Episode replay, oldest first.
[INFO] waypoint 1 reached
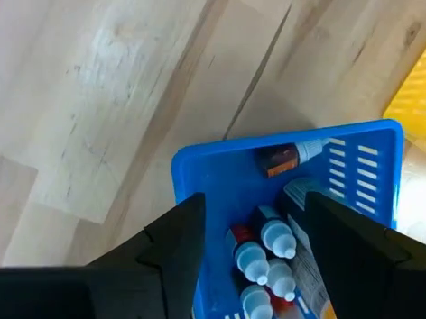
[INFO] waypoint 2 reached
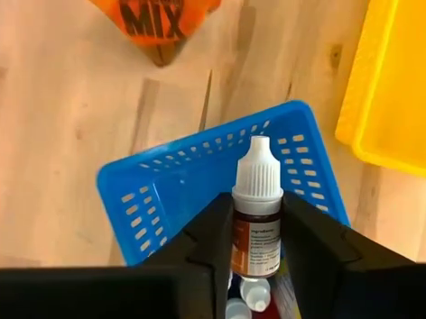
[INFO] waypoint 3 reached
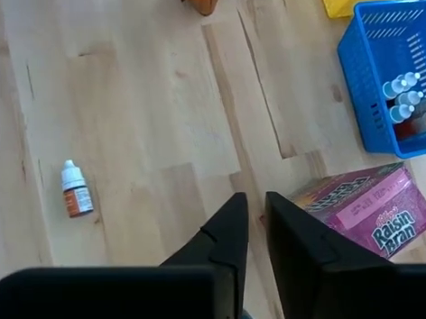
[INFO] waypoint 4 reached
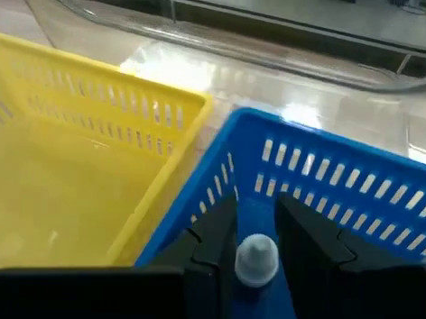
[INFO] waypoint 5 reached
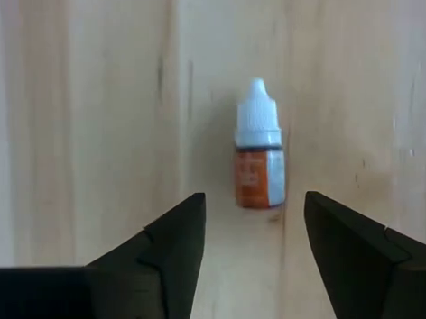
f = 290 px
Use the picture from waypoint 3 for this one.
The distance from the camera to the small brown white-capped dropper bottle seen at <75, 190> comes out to 24.7 cm.
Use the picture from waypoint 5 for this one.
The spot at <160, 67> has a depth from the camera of 12.1 cm.
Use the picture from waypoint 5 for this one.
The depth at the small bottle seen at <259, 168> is 10.3 cm.
